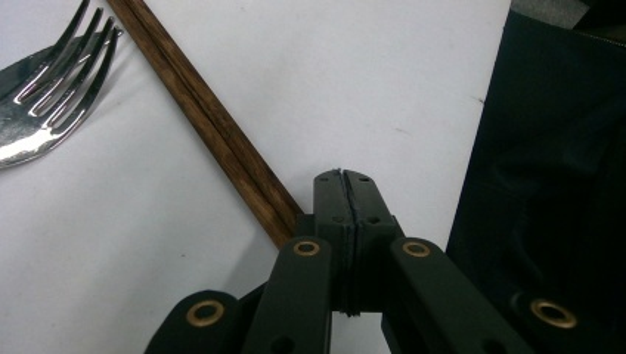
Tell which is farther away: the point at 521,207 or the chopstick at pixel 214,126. the point at 521,207
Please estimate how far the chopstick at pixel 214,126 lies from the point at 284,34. roughly 5.5 cm
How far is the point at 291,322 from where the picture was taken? roughly 5.1 cm
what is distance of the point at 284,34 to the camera roughly 14.4 cm
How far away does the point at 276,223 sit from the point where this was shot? roughly 10.1 cm
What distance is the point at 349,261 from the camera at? roughly 7.8 cm
